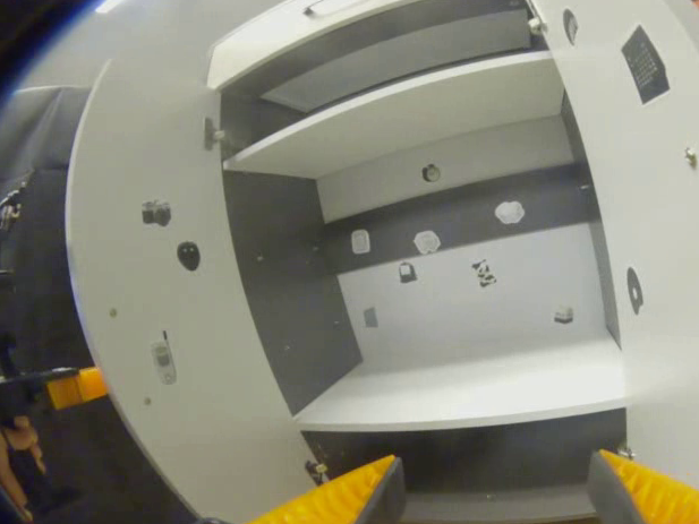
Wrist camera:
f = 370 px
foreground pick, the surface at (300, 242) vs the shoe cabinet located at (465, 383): shoe cabinet located at (465, 383)
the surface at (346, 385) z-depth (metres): 0.562
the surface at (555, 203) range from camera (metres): 0.484
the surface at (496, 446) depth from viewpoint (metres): 0.464
